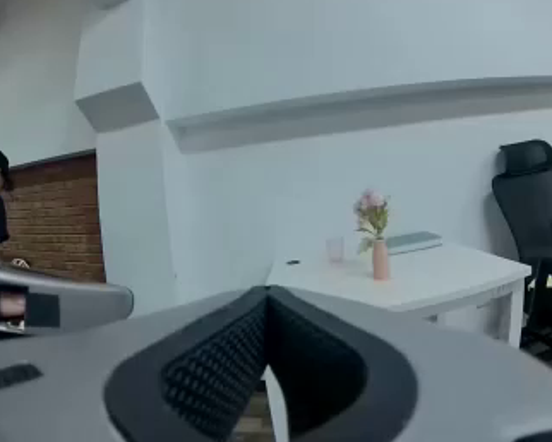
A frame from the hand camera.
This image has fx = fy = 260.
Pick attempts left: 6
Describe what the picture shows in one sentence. Beyond the gripper's jaws, a white table holds a pink vase of flowers, a pinkish cup and a flat grey object, with a black office chair to the right and a brick wall and part of a person to the left.
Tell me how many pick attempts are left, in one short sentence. There are 6 pick attempts left.
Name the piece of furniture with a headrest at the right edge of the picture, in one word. Chair
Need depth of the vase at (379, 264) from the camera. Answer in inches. The depth at the vase at (379, 264) is 32.1 inches.
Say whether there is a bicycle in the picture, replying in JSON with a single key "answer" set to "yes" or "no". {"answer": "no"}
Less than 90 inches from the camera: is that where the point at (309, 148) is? Yes
